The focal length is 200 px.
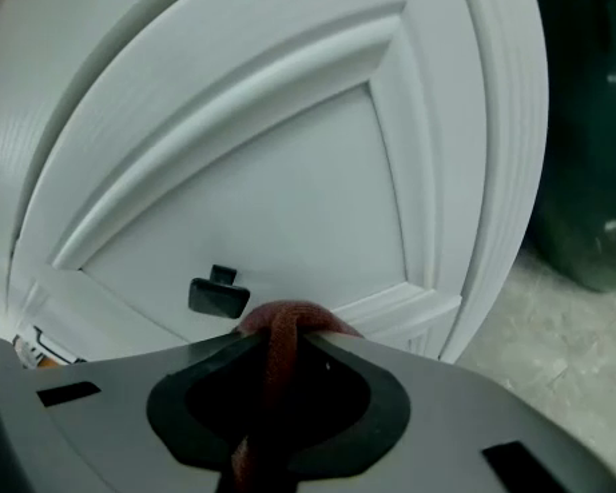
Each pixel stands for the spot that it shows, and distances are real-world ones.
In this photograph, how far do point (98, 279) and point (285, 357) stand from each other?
0.127 m

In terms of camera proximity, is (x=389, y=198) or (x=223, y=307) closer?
(x=389, y=198)

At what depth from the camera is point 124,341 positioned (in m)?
0.145

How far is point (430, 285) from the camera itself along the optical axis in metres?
0.129

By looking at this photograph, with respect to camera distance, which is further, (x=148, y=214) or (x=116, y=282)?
(x=116, y=282)

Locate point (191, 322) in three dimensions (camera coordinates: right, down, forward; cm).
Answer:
(-8.1, 5.6, 12.6)

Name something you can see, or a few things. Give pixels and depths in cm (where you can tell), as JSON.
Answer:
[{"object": "small black knob", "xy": [217, 291], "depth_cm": 10.1}, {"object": "dark green container", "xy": [608, 106]}, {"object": "dark red cloth", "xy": [271, 405], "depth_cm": 8.7}]

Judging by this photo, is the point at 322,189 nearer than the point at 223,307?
Yes

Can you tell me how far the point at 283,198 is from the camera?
0.078 meters

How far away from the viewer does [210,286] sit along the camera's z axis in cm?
9.9

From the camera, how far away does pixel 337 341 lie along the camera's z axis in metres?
0.092

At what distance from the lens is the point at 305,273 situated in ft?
0.351

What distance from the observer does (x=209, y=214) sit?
0.251 feet

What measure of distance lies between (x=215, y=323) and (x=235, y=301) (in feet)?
0.133

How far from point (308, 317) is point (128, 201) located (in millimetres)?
100

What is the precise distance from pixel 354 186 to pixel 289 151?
3.0cm

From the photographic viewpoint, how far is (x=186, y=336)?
0.450 ft

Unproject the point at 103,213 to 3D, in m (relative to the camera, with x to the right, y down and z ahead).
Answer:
(-0.090, -0.013, 0.062)
